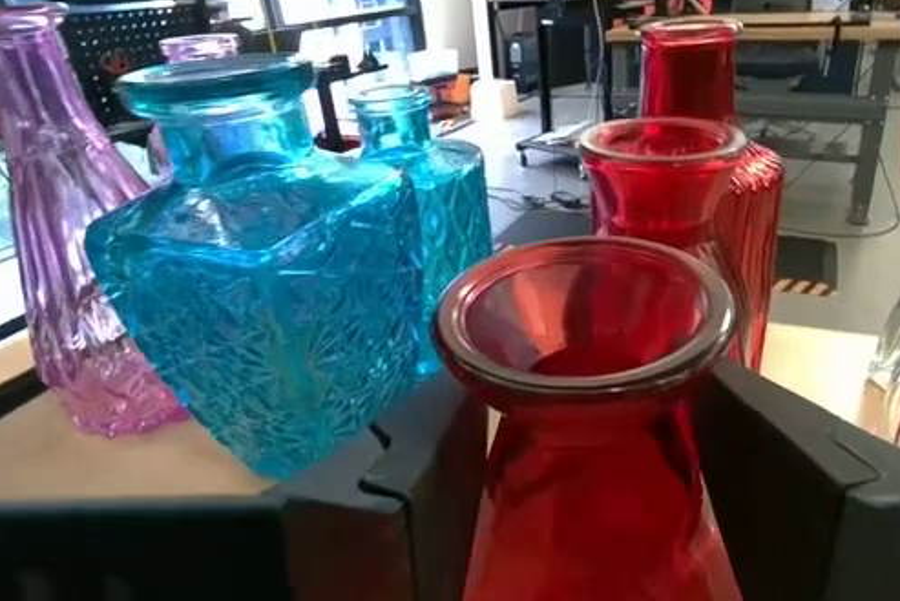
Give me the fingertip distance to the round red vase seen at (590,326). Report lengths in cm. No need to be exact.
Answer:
From the fingertips, the distance to the round red vase seen at (590,326) comes to 1cm.
